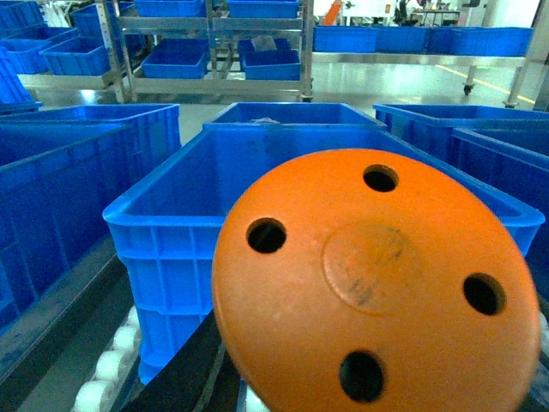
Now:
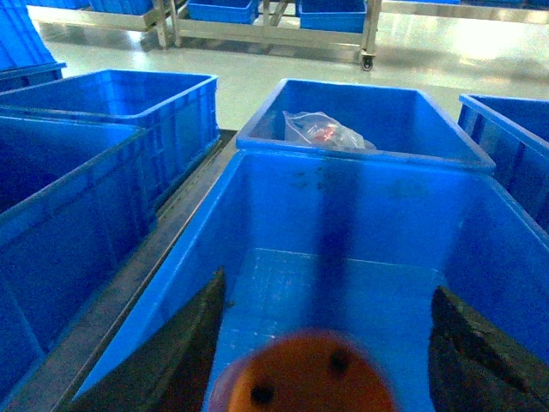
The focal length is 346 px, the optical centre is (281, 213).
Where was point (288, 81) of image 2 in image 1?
[238, 104]
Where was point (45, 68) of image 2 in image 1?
[25, 106]
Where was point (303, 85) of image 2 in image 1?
[250, 106]
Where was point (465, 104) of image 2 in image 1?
[377, 109]
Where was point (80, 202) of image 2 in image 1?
[90, 163]
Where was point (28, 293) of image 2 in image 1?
[60, 216]
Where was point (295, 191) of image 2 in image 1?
[250, 157]
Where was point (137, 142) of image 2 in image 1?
[125, 134]
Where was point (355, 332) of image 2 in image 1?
hidden
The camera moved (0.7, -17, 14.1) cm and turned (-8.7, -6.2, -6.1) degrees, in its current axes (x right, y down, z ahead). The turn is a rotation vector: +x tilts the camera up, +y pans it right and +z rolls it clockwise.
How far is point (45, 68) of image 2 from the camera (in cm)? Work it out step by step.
Same point in image 1: (25, 106)
Lens distortion: small
Corrected for the turn = (25, 106) rotated by (8.7, 6.2, 6.1) degrees = (80, 30)
Parallax in y = 30 - 68 = -38 px
Pixels from centre = 30 - 213 = -183 px
Depth = (focal length × move down - pixels from centre × move ahead) / parallax = (346 × (-17) - (-183) × 14.1) / (-38) = (-5882 - (-2580.3)) / (-38) = -3301.7 / (-38) = 86.9 cm
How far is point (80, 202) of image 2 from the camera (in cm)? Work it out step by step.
Same point in image 1: (90, 163)
Lens distortion: small
Corrected for the turn = (90, 163) rotated by (8.7, 6.2, 6.1) degrees = (139, 94)
Parallax in y = 94 - 202 = -108 px
Pixels from centre = 94 - 213 = -119 px
Depth = (focal length × move down - pixels from centre × move ahead) / parallax = (346 × (-17) - (-119) × 14.1) / (-108) = (-5882 - (-1677.9)) / (-108) = -4204.1 / (-108) = 38.9 cm
